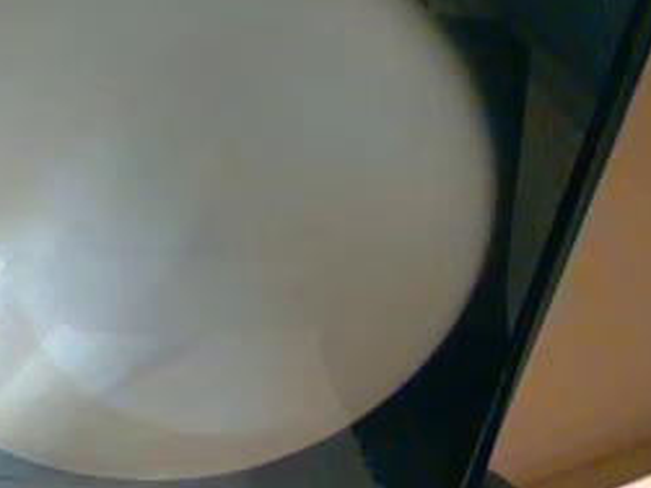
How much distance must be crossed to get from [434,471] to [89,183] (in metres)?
0.048

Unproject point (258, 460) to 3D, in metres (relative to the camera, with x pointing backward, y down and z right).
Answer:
(-0.084, 0.021, -0.007)

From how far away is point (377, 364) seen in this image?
0.265 ft

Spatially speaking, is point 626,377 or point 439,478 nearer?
point 439,478

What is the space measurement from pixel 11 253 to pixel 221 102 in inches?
0.85

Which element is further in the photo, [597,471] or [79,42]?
[597,471]

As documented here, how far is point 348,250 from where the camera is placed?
74 mm

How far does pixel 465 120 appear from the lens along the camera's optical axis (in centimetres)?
7.1

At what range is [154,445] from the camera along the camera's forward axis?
0.261 ft

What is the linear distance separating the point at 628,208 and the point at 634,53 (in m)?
0.904

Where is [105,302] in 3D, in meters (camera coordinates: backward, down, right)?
(-0.071, 0.005, -0.019)

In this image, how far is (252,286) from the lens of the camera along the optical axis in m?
0.073

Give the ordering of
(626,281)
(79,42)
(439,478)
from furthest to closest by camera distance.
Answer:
(626,281)
(439,478)
(79,42)

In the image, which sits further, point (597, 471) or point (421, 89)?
point (597, 471)

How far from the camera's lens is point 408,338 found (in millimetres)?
80

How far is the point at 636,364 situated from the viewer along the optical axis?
97.9 cm

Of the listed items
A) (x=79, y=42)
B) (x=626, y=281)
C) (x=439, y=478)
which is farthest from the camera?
(x=626, y=281)

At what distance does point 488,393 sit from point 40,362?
4.3cm

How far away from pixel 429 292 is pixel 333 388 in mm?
13

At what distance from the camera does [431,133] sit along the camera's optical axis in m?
0.071

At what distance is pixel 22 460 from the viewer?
79mm

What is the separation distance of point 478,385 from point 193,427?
0.027m

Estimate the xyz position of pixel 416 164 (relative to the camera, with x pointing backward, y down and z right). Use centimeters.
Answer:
(-7.1, -0.6, 0.7)
